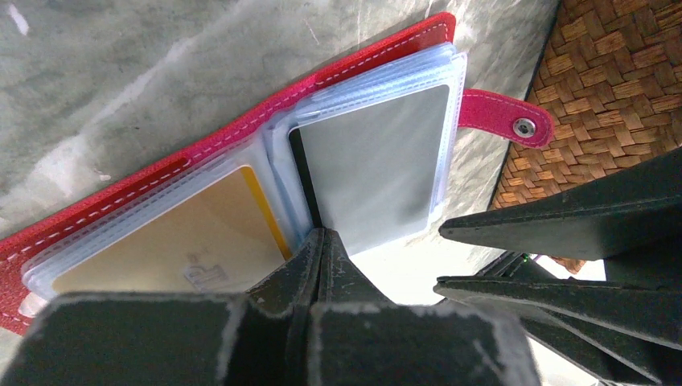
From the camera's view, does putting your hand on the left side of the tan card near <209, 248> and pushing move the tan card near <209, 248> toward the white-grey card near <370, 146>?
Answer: yes
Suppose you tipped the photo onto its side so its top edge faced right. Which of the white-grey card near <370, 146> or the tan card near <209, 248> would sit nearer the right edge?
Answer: the white-grey card
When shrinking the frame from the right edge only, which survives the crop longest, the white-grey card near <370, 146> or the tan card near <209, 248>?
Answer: the tan card
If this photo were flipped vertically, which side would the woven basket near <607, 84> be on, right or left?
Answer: right
